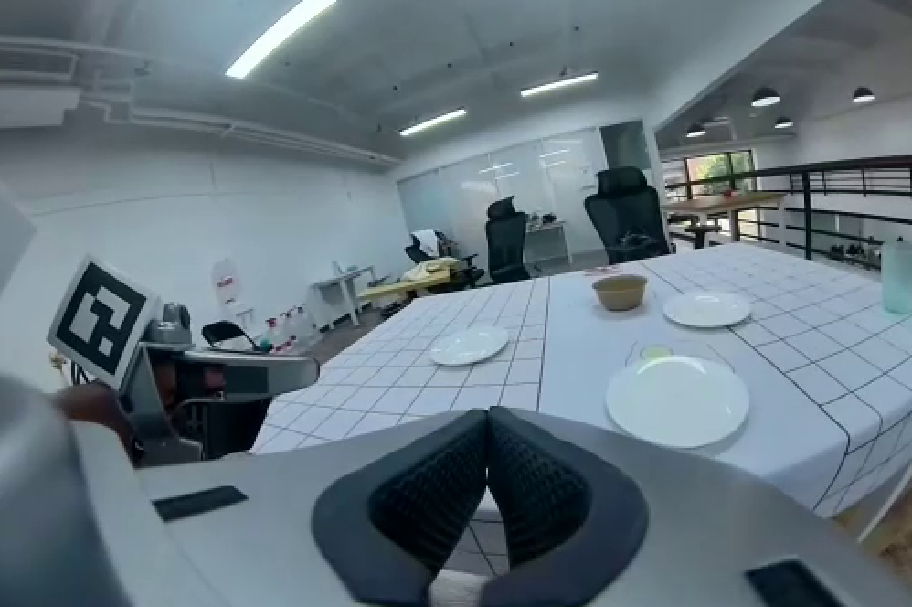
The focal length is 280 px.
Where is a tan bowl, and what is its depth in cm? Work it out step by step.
Position in the image: (618, 293)
Edge pixels: (596, 292), (644, 292)
Apparent span = 644 - 596 = 48 px
True span: about 9.5 cm
Depth = focal length * true span / apparent span = 280 * 9.5 / 48 = 55.4 cm
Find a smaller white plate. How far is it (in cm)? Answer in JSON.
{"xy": [697, 309], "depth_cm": 43.6}
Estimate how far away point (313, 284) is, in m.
3.58
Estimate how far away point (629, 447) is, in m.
0.07
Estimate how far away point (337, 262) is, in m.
4.12
